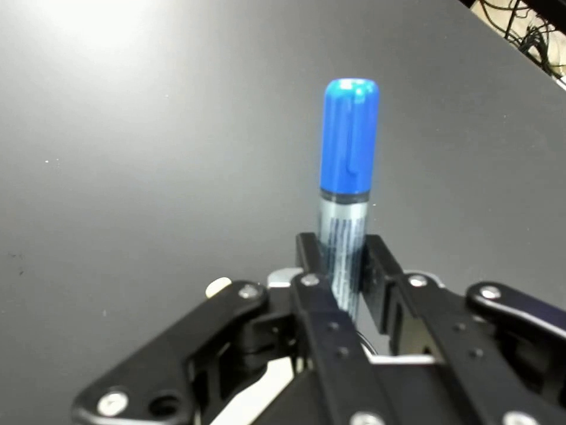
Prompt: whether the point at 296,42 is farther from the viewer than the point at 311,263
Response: yes

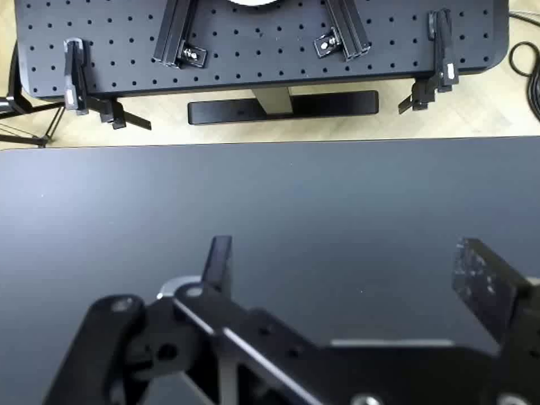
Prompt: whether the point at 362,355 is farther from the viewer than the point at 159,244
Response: no

